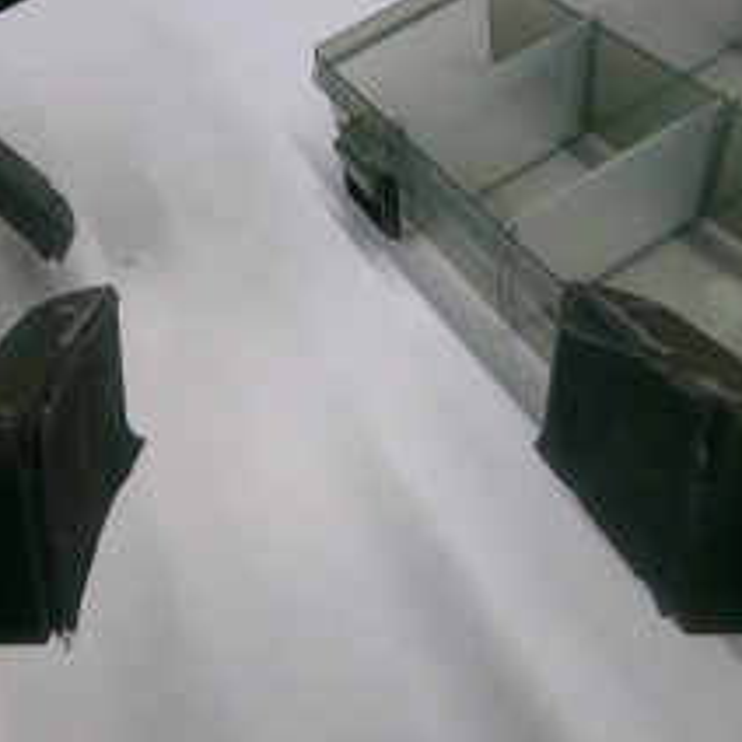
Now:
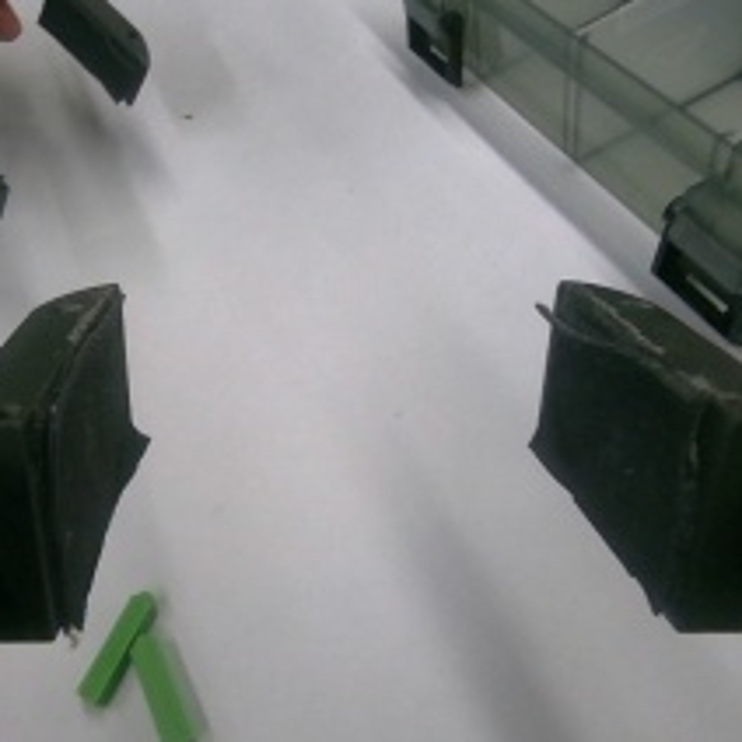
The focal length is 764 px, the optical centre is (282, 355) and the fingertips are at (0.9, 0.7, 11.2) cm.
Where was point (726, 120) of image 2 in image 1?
[664, 281]
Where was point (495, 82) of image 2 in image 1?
[432, 232]
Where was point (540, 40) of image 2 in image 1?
[471, 225]
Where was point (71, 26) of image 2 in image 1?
out of view
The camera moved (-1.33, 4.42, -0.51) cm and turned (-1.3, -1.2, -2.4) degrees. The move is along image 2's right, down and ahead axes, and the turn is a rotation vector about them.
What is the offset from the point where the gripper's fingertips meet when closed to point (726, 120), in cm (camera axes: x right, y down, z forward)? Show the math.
Match in image 1: (664, 281)
Lens distortion: small
With the camera's turn undone = (664, 281) rotated by (1.3, 1.2, 2.4) degrees = (688, 279)
Disparity in y = 279 - 120 = 159 px
Pixels from centre = 279 - 355 = -76 px
Depth = (focal length · move down - pixels from centre · move ahead) / disparity = (764 · 4.42 - (-76) · (-0.51)) / 159 = (3376.88 - 38.76) / 159 = 3338.12 / 159 = 21.0 cm
Right of the camera = (x - centre x) · depth / focal length = (726 - 282) · 21.0 / 764 = 12.2 cm
Down from the camera = (y - centre y) · depth / focal length = (120 - 355) · 21.0 / 764 = -6.5 cm
Offset = (right, down, depth) - fingertips = (12.2, -6.5, 21.0) - (0.9, 0.7, 11.2) = (11.3, -7.2, 9.8) cm
Would closing now pinch that exact spot? no
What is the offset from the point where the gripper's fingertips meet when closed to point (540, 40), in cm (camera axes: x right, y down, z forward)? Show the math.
Match in image 1: (471, 225)
Lens distortion: small
With the camera's turn undone = (471, 225) rotated by (1.3, 1.2, 2.4) degrees = (495, 215)
Disparity in y = 215 - 40 = 175 px
Pixels from centre = 215 - 355 = -140 px
Depth = (focal length · move down - pixels from centre · move ahead) / disparity = (764 · 4.42 - (-140) · (-0.51)) / 175 = (3376.88 - 71.4) / 175 = 3305.48 / 175 = 18.9 cm
Right of the camera ≈ 6.5 cm
Down from the camera ≈ -7.9 cm
Offset = (right, down, depth) - fingertips = (6.5, -7.9, 18.9) - (0.9, 0.7, 11.2) = (5.6, -8.6, 7.7) cm
Would closing now pinch that exact spot? no
